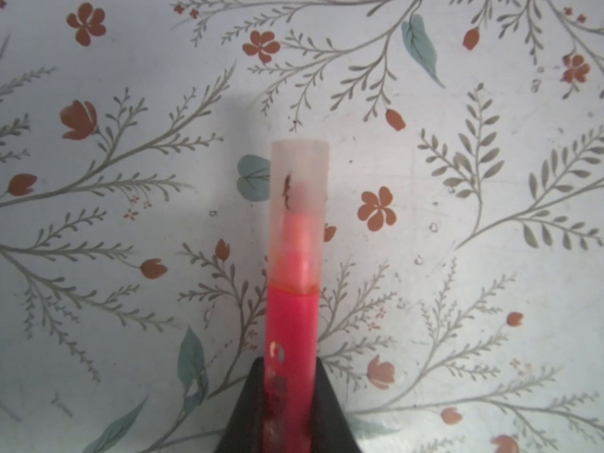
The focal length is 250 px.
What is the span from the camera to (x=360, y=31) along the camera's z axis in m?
0.113

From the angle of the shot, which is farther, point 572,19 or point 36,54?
point 572,19

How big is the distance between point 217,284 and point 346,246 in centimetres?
5.3

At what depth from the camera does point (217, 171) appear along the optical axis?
10.2cm

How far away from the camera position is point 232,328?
98 mm

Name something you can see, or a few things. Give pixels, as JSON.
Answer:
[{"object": "pink-red marker pen", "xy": [291, 325]}, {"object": "translucent pale cap", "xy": [300, 204]}]

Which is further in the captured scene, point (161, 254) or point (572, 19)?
point (572, 19)

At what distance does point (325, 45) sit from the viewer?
11.1 cm

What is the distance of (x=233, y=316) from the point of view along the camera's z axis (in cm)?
9.8

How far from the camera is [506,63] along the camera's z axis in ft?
0.387

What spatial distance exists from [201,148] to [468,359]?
134mm

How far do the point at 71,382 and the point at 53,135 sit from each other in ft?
0.299

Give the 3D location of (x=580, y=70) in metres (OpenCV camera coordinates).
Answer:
(0.122, -0.064, 0.121)

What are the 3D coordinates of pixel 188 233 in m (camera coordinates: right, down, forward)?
(-0.046, 0.003, 0.099)

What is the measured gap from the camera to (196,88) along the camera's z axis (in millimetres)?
104

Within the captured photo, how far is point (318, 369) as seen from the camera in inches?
3.17
